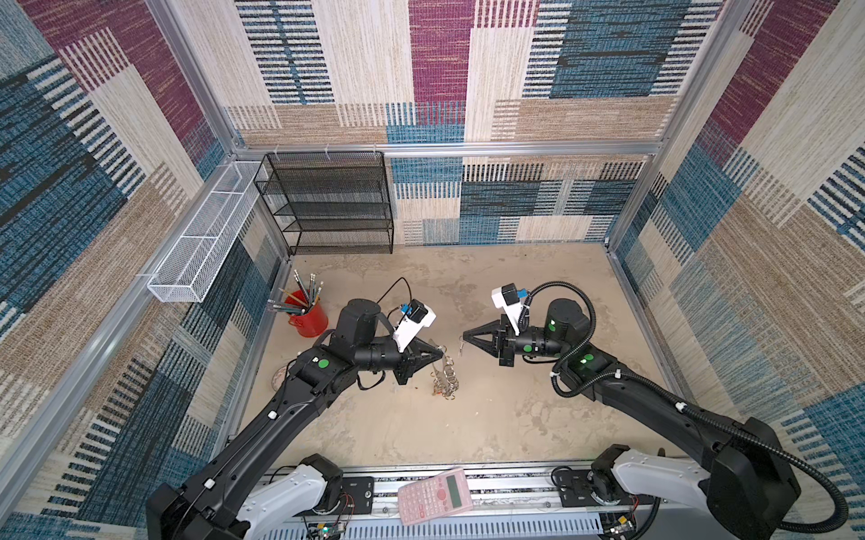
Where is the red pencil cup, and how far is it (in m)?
(308, 315), 0.919 m
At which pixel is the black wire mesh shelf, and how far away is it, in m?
(339, 202), 1.115 m
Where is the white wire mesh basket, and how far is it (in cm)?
(183, 273), 71.3 cm
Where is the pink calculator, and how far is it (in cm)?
(447, 494), 73.9 cm
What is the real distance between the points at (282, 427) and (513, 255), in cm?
93.6
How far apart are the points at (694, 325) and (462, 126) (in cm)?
80.4
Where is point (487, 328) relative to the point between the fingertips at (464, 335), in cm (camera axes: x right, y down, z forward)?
4.4, -1.8, -2.0
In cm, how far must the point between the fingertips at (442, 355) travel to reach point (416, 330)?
10.6
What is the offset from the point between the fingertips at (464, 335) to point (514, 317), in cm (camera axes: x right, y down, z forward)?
9.3, -4.2, -4.5
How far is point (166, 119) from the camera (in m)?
0.724
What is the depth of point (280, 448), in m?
0.459
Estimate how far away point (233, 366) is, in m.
0.949
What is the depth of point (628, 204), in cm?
110.8
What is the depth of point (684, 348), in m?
0.928
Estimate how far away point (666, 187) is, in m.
0.978
